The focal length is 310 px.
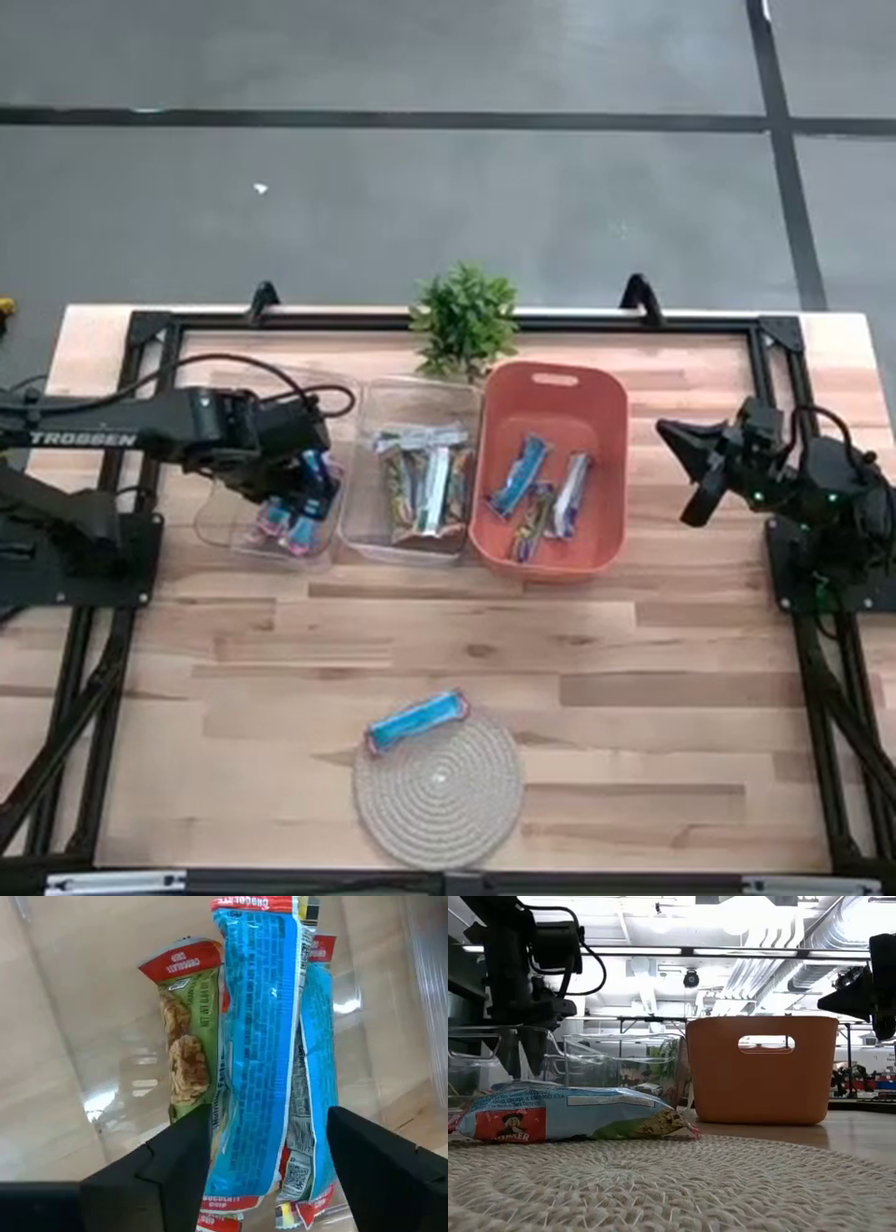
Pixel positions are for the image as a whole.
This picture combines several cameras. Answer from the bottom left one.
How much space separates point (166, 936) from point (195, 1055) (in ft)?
0.216

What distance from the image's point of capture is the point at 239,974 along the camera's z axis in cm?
11.3

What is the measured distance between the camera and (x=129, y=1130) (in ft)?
0.551

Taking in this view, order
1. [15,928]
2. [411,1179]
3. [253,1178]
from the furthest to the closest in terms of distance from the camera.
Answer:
[15,928]
[253,1178]
[411,1179]

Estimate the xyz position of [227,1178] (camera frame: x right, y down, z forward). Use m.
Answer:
(0.001, 0.044, 0.120)

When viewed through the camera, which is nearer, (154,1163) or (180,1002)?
(154,1163)

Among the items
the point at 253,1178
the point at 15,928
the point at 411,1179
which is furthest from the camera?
the point at 15,928

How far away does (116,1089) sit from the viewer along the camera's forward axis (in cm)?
16.5

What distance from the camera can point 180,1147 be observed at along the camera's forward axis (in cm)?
7.3

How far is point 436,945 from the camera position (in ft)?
0.529

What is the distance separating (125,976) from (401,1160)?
0.141 meters

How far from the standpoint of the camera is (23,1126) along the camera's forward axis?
0.541 feet

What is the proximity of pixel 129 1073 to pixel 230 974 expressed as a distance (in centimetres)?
8.0

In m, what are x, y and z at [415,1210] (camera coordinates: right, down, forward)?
(0.038, 0.029, 0.058)

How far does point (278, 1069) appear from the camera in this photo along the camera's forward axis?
0.115 metres

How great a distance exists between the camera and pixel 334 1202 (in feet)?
0.590

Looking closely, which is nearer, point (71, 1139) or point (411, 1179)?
point (411, 1179)

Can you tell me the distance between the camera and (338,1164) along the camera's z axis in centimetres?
9.2

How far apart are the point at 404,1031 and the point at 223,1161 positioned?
125 mm

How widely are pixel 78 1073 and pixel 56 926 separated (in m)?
0.070

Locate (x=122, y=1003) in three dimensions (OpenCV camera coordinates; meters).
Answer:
(-0.050, -0.030, 0.159)

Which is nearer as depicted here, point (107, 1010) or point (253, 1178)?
point (253, 1178)

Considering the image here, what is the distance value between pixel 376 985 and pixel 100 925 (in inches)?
5.62
